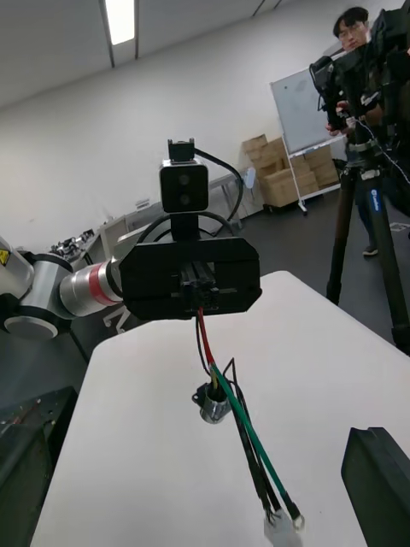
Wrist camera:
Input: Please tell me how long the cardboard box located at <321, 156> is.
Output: Looks like 32.1 centimeters.
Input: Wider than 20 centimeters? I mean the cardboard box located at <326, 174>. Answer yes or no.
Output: Yes.
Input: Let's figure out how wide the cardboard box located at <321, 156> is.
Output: I'd put it at 21.1 centimeters.
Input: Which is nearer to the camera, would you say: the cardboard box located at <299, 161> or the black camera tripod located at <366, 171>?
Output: the black camera tripod
